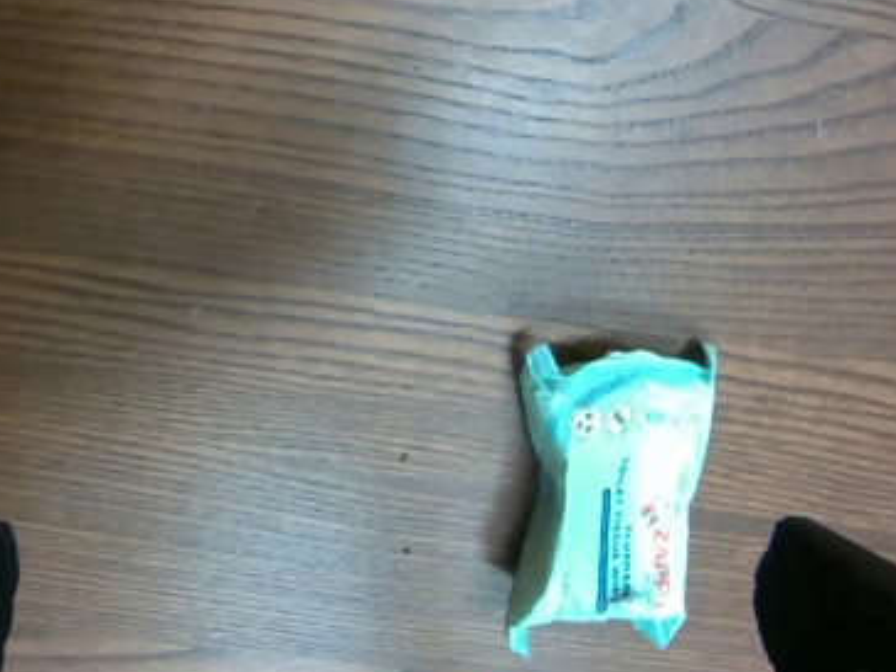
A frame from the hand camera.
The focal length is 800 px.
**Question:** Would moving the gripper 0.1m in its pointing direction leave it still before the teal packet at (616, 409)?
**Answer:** yes

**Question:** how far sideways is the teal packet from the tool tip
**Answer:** For the teal packet: 0.086m to the right.

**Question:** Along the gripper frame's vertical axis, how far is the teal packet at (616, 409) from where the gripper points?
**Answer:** The gripper should go 0.099m down.

